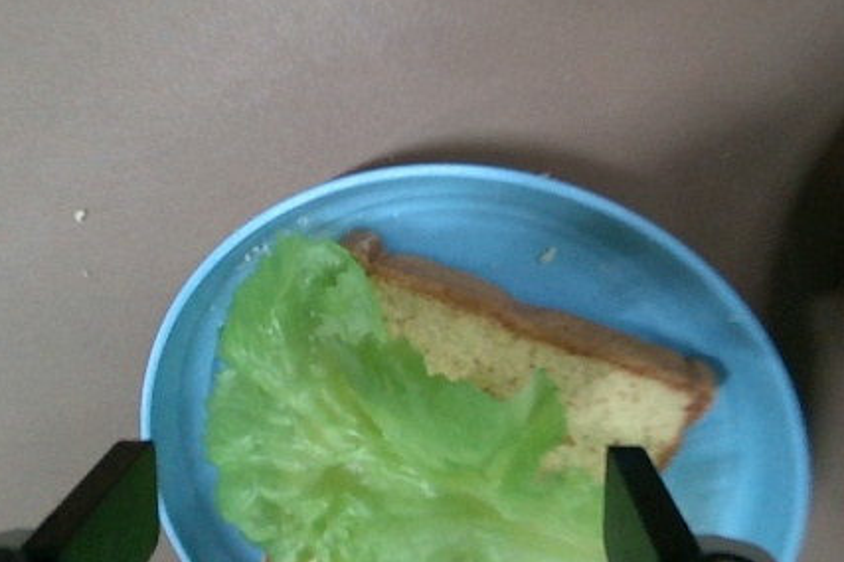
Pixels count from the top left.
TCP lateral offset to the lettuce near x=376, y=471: left 0.7 cm
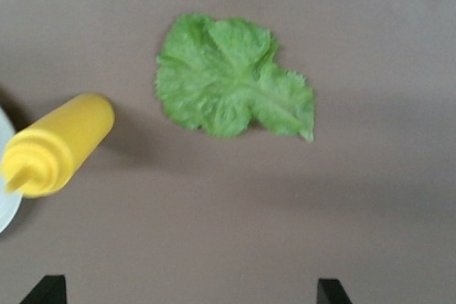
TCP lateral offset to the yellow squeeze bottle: left 10.1 cm
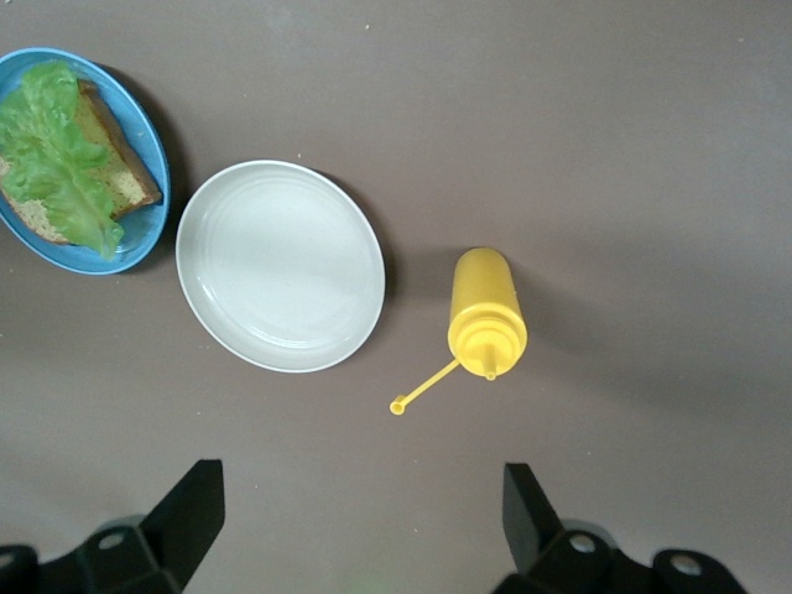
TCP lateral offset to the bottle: right 6.4 cm
